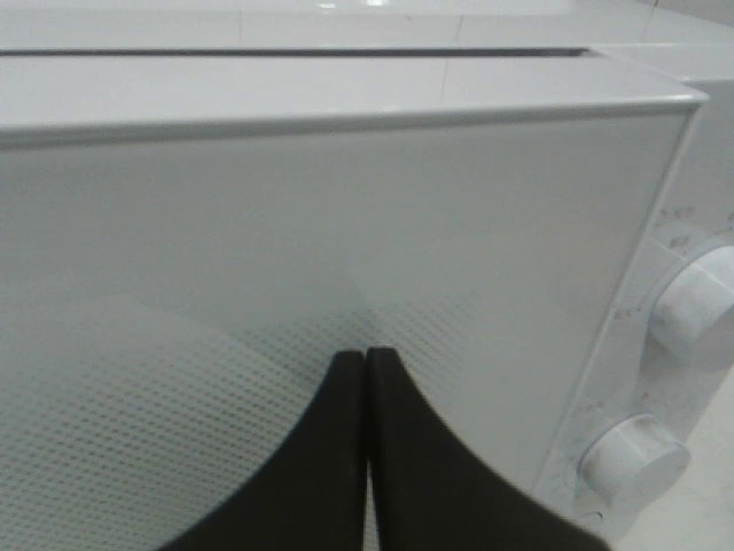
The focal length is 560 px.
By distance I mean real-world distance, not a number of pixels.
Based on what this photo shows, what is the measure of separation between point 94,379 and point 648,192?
0.132m

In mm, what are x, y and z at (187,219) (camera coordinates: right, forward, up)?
(-30, 97, 5)

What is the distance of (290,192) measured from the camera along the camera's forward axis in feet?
0.334

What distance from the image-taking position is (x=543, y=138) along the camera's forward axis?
0.119 metres

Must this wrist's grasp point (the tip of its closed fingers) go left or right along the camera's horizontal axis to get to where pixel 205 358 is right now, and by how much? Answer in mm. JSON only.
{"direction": "left", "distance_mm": 31}

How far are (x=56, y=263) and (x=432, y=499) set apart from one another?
68mm

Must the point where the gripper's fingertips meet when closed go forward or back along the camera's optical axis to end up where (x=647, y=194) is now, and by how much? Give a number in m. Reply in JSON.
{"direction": "forward", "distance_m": 0.022}

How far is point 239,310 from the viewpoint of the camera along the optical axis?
109 millimetres

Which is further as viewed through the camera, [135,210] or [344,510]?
[135,210]

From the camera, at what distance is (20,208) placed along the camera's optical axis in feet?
0.283

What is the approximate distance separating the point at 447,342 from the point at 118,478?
78 mm

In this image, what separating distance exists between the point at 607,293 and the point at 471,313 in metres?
0.045

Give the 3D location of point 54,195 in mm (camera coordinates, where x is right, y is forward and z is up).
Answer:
(-47, 87, 8)

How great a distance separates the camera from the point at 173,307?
0.103m

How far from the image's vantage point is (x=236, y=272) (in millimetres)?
105

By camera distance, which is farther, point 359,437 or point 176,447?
point 176,447

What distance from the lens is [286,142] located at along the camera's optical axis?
9.7cm

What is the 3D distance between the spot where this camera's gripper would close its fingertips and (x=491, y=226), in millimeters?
47

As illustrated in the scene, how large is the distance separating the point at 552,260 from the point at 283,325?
0.068 meters

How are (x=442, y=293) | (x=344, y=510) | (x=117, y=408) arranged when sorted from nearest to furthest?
1. (x=344, y=510)
2. (x=117, y=408)
3. (x=442, y=293)

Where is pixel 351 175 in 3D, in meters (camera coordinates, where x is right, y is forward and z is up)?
(-0.002, 0.105, 0.014)

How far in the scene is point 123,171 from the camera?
89 mm

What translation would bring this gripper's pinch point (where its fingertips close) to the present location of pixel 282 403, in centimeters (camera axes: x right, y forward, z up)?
(-1.8, 0.5, -0.2)

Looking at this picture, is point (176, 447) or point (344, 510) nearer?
point (344, 510)

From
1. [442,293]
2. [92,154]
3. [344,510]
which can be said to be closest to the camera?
[344,510]

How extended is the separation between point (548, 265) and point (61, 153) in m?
0.108

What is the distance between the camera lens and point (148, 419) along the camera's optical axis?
0.113 m
